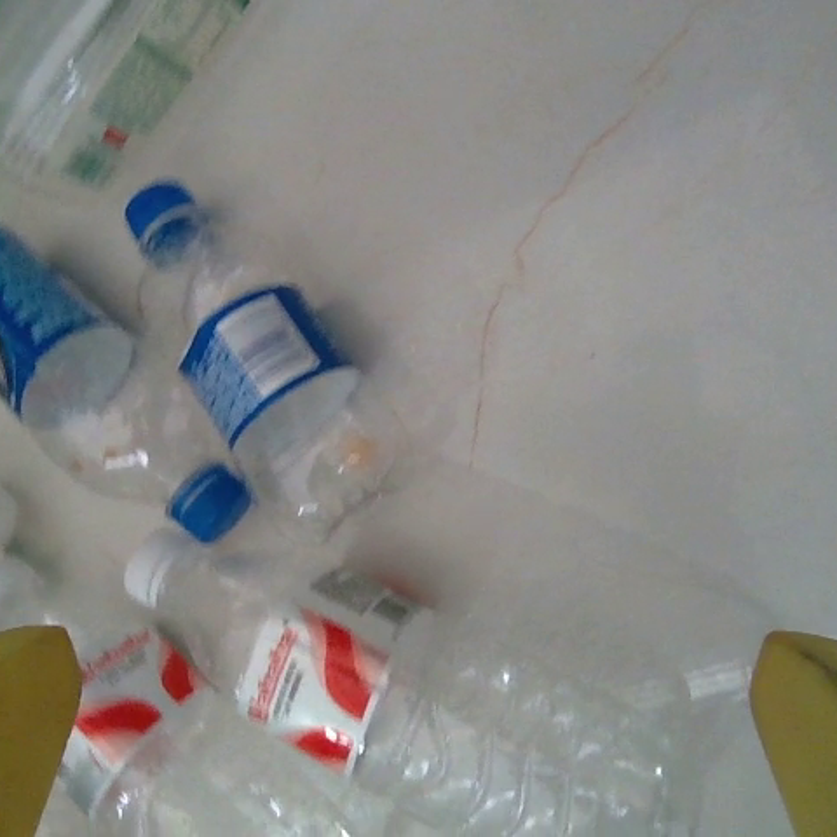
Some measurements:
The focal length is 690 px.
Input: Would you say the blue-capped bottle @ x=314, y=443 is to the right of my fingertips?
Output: No
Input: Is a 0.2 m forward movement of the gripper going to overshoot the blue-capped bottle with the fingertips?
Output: Yes
